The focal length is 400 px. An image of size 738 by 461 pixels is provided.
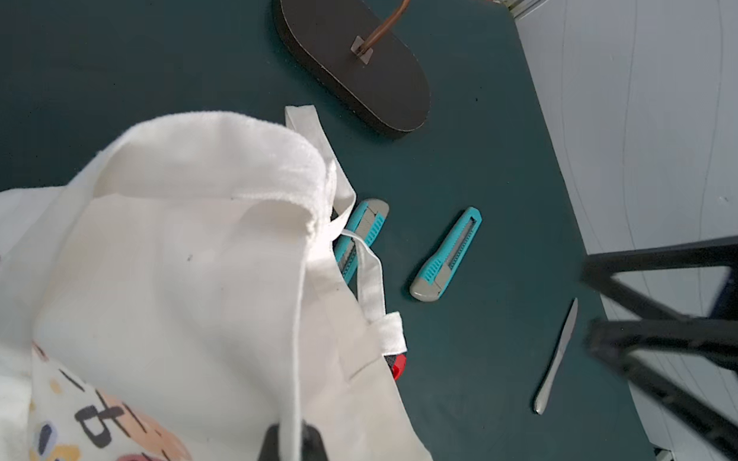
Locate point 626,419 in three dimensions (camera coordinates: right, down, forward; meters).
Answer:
(0.364, 0.259, 0.662)

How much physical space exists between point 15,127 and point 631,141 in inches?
30.76

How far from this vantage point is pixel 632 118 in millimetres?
687

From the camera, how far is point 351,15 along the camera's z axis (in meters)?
0.448

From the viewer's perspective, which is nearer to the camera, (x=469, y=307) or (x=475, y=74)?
(x=469, y=307)

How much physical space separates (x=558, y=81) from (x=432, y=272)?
470 millimetres

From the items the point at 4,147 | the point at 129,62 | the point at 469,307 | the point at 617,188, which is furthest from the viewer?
the point at 617,188

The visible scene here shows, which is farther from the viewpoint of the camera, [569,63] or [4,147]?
[569,63]

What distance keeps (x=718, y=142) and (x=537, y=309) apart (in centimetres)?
32.2

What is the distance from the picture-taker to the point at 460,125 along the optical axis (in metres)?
0.567

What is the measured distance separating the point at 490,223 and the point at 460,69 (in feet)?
0.693

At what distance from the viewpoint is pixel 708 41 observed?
0.623 meters

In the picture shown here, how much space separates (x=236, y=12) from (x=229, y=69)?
6.3 cm

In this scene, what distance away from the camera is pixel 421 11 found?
1.869 feet

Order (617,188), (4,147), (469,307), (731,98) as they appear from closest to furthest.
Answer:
(4,147) → (469,307) → (731,98) → (617,188)

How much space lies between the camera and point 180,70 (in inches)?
12.56

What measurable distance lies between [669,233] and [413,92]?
17.84 inches

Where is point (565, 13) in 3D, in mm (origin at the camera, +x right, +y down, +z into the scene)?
(312, -333, 722)

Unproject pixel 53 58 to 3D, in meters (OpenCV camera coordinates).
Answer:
(-0.234, -0.121, 0.256)

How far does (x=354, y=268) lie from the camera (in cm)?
38.0

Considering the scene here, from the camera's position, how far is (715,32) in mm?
617

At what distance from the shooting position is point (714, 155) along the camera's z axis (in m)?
0.636

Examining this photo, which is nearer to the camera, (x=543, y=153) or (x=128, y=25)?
(x=128, y=25)
